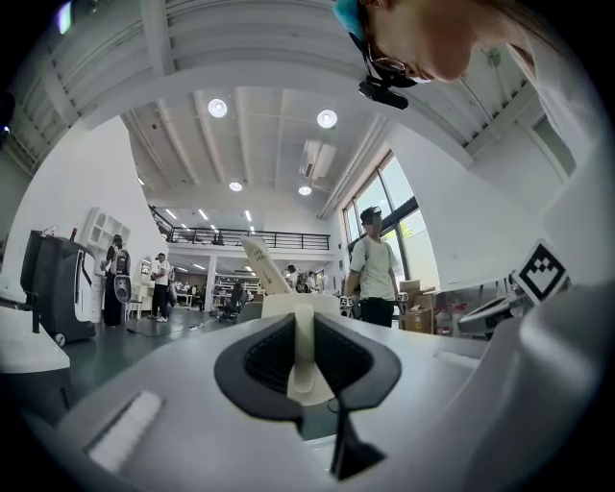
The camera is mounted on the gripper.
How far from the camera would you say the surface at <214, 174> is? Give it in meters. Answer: ~6.12 metres
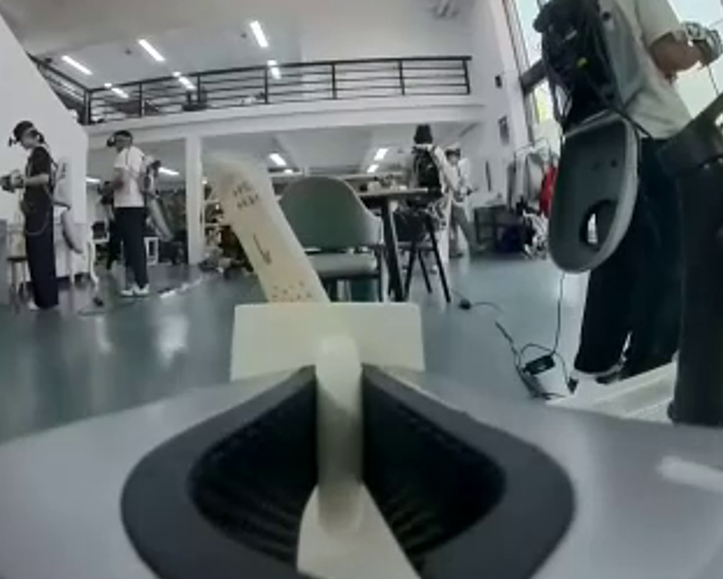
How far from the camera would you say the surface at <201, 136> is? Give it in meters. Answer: ~5.48 metres
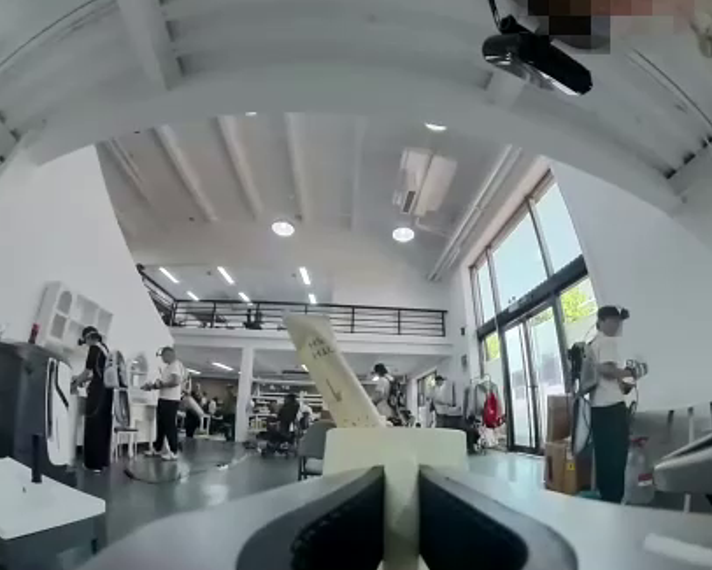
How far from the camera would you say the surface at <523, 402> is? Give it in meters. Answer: ~3.74 metres
